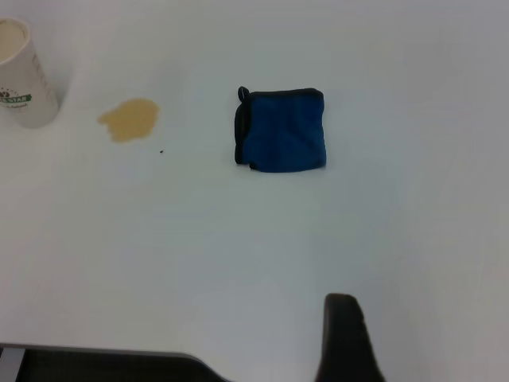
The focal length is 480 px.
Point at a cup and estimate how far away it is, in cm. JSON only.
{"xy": [20, 76], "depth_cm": 55.1}
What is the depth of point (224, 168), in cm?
58.8
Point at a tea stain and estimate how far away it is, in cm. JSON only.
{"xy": [128, 119], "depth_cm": 64.0}
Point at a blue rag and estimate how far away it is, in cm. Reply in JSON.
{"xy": [281, 130], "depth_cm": 59.4}
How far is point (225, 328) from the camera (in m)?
0.49
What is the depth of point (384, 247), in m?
0.52
